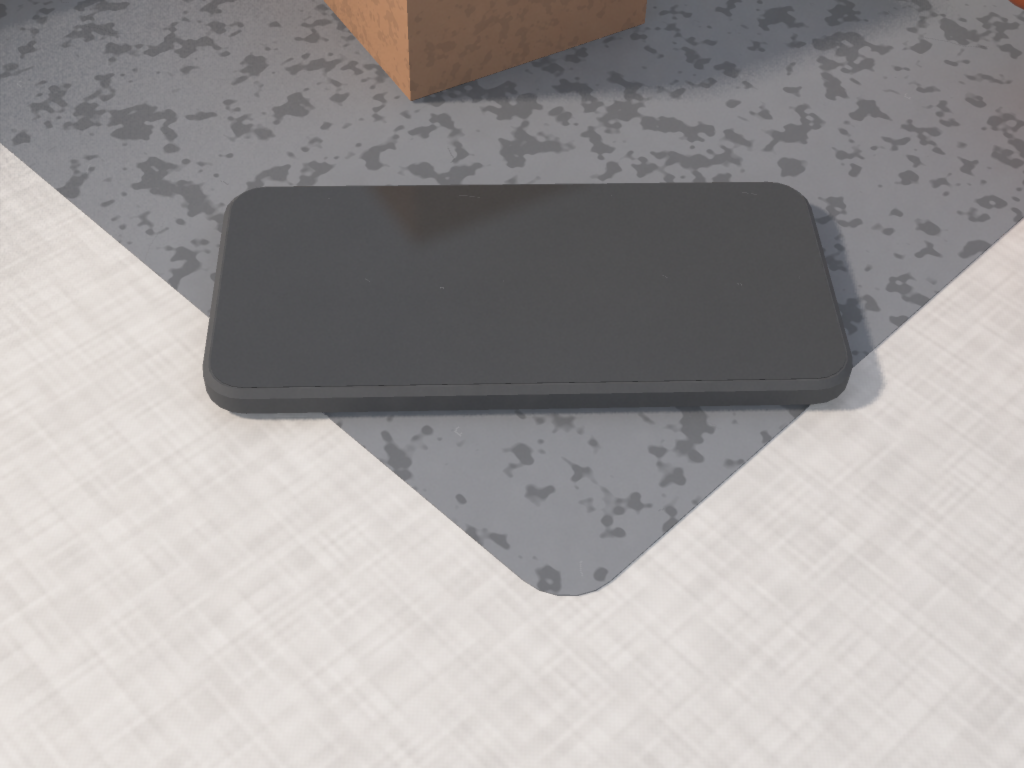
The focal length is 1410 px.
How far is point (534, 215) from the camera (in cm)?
35.4
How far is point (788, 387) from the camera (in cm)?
31.9
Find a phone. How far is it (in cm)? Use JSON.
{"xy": [522, 298], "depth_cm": 33.4}
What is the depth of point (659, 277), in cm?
34.0
